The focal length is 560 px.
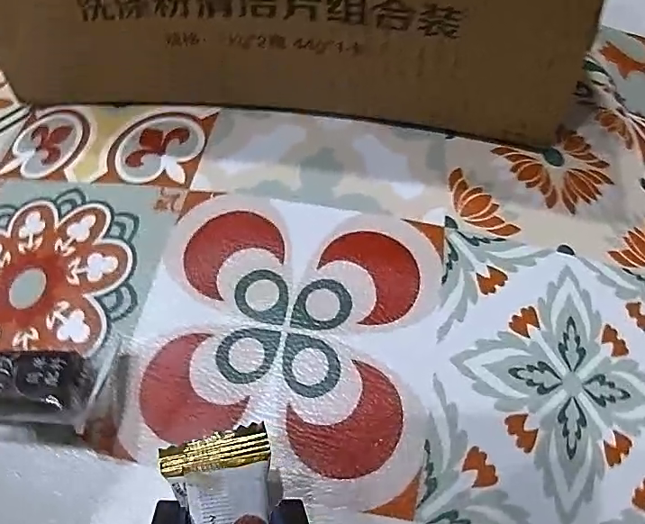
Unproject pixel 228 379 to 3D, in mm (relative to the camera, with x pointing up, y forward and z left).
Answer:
(-34, 157, 27)

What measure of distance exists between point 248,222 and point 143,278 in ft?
0.132

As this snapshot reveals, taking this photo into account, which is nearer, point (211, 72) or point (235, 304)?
point (235, 304)

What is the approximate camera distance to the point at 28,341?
16.3 cm

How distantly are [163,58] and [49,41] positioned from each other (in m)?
0.048

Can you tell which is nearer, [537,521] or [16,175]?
[537,521]

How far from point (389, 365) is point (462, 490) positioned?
42mm

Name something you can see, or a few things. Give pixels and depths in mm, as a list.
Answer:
- cloth (581, 370): 163 mm

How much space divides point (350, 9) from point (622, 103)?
0.511 ft

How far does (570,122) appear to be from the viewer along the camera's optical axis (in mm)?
230

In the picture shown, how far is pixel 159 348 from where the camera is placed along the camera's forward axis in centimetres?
16.2

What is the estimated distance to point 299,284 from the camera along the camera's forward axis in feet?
0.579

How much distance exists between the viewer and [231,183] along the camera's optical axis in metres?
0.200

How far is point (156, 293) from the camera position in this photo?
173 mm

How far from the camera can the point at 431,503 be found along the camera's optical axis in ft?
0.455

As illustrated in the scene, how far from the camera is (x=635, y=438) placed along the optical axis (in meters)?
0.151

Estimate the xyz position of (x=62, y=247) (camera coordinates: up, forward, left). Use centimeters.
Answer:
(0.8, 18.4, 9.2)
